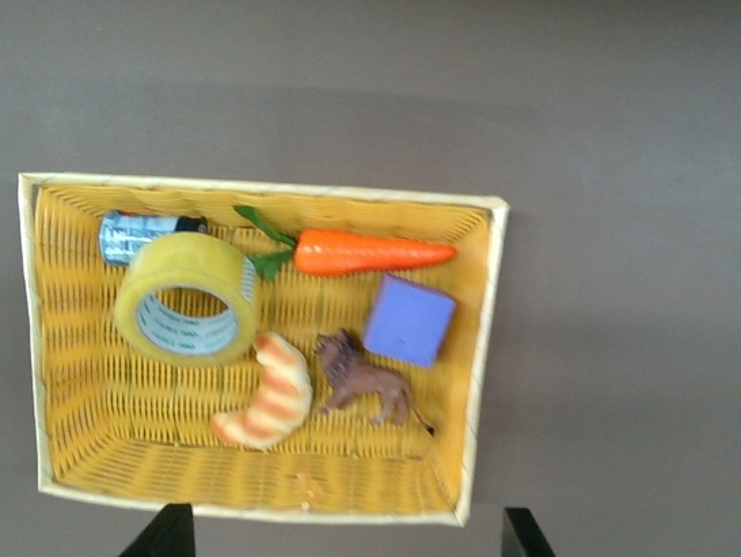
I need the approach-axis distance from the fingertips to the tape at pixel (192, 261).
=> 25.0 centimetres
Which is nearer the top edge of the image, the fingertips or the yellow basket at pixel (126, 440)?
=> the yellow basket at pixel (126, 440)
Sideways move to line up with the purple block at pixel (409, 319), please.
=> 3.1 centimetres to the right
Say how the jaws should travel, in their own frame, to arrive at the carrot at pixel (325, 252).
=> 4.0 centimetres to the left / 9.1 centimetres up / 30.2 centimetres forward
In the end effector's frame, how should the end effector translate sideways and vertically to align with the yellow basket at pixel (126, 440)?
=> 23.8 centimetres to the left / 8.8 centimetres down
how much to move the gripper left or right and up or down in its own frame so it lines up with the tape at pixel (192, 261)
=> 13.7 centimetres to the left / 8.3 centimetres up
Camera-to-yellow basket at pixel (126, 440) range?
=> 50.5 centimetres
